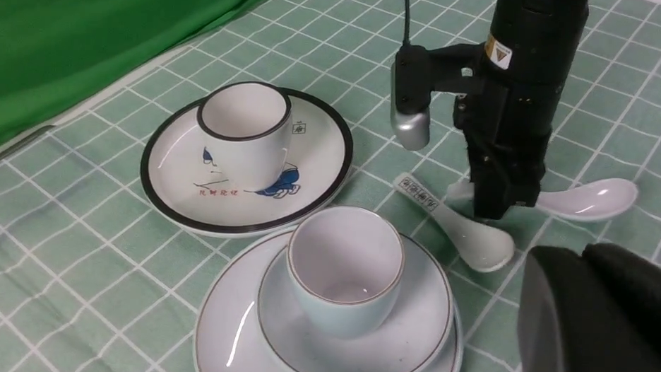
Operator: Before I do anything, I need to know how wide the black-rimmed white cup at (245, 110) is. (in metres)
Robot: Approximately 0.068 m
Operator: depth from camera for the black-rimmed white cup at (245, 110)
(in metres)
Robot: Approximately 0.534 m
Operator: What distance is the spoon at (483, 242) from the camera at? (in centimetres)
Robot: Approximately 48.9 cm
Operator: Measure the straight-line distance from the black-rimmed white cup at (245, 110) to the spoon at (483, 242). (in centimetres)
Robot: Approximately 21.9 cm
